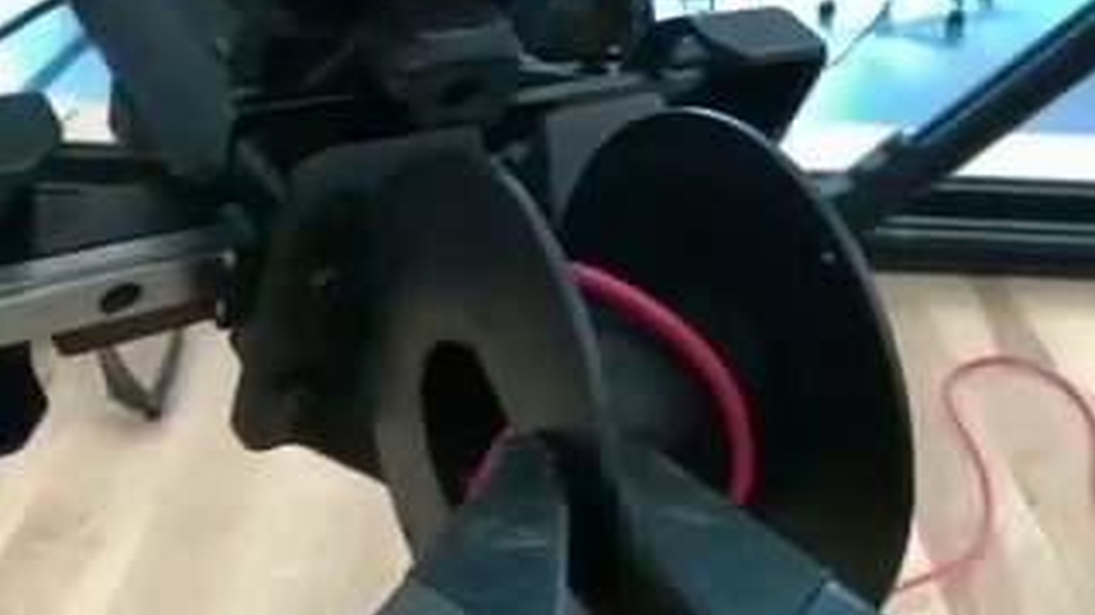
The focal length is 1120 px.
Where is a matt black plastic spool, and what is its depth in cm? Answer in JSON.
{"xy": [701, 218], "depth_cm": 14.7}
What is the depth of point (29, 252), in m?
0.15
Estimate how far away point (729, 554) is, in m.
0.08
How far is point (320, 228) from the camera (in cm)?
14.7
